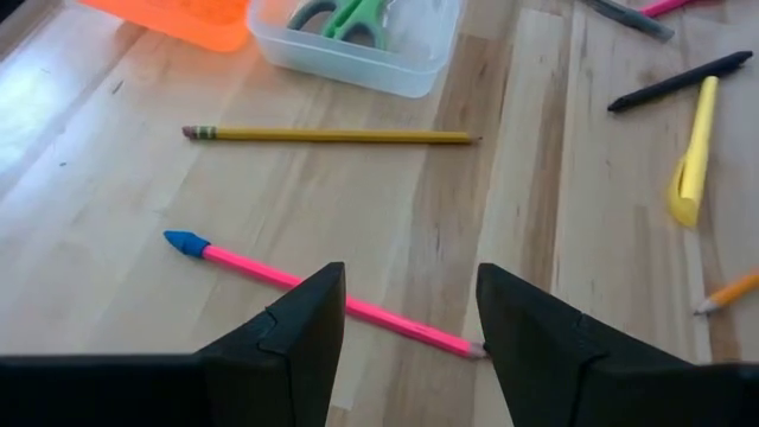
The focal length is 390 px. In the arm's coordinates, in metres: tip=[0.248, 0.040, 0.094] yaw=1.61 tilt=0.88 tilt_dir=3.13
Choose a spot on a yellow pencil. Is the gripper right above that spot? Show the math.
Yellow pencil: pixel (196, 132)
Where the gripper would land: (393, 352)
Error right in the picture ≈ -0.122 m
Error up in the picture ≈ 0.129 m
Picture right, in the arm's axes = (cos(yaw), sin(yaw)) = (cos(1.61), sin(1.61)) = (-0.039, 0.999)
Picture up, in the arm's axes = (-sin(yaw), cos(yaw)) = (-0.999, -0.039)
Move = error right × picture right + error up × picture up = -0.122 × (-0.039, 0.999) + 0.129 × (-0.999, -0.039) = (-0.124, -0.127) m
Goal = tip + move = (0.248, 0.040) + (-0.124, -0.127) = (0.124, -0.087) m
Distance to move = √((-0.124)² + (-0.127)²) = 0.177 m
Lined up (within 0.02 m)? 0.177 ≥ 0.02, so no
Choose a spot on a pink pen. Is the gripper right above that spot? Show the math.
Pink pen: pixel (193, 247)
Where the gripper would land: (393, 352)
Error right in the picture ≈ -0.105 m
Error up in the picture ≈ 0.049 m
Picture right, in the arm's axes = (cos(yaw), sin(yaw)) = (cos(1.61), sin(1.61)) = (-0.039, 0.999)
Picture up, in the arm's axes = (-sin(yaw), cos(yaw)) = (-0.999, -0.039)
Move = error right × picture right + error up × picture up = -0.105 × (-0.039, 0.999) + 0.049 × (-0.999, -0.039) = (-0.045, -0.107) m
Goal = tip + move = (0.248, 0.040) + (-0.045, -0.107) = (0.203, -0.067) m
Distance to move = √((-0.045)² + (-0.107)²) = 0.116 m
Lined up (within 0.02 m)? 0.116 ≥ 0.02, so no
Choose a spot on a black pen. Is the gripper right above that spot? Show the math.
Black pen: pixel (726, 65)
Where the gripper would land: (393, 352)
Error right in the picture ≈ 0.260 m
Error up in the picture ≈ 0.209 m
Picture right, in the arm's axes = (cos(yaw), sin(yaw)) = (cos(1.61), sin(1.61)) = (-0.039, 0.999)
Picture up, in the arm's axes = (-sin(yaw), cos(yaw)) = (-0.999, -0.039)
Move = error right × picture right + error up × picture up = 0.260 × (-0.039, 0.999) + 0.209 × (-0.999, -0.039) = (-0.219, 0.252) m
Goal = tip + move = (0.248, 0.040) + (-0.219, 0.252) = (0.029, 0.292) m
Distance to move = √((-0.219)² + 0.252²) = 0.334 m
Lined up (within 0.02 m)? 0.334 ≥ 0.02, so no
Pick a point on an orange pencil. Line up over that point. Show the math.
Orange pencil: pixel (724, 297)
Where the gripper would land: (393, 352)
Error right in the picture ≈ 0.186 m
Error up in the picture ≈ 0.029 m
Picture right, in the arm's axes = (cos(yaw), sin(yaw)) = (cos(1.61), sin(1.61)) = (-0.039, 0.999)
Picture up, in the arm's axes = (-sin(yaw), cos(yaw)) = (-0.999, -0.039)
Move = error right × picture right + error up × picture up = 0.186 × (-0.039, 0.999) + 0.029 × (-0.999, -0.039) = (-0.036, 0.185) m
Goal = tip + move = (0.248, 0.040) + (-0.036, 0.185) = (0.212, 0.225) m
Distance to move = √((-0.036)² + 0.185²) = 0.188 m
Lined up already (within 0.02 m)? 0.188 ≥ 0.02, so no
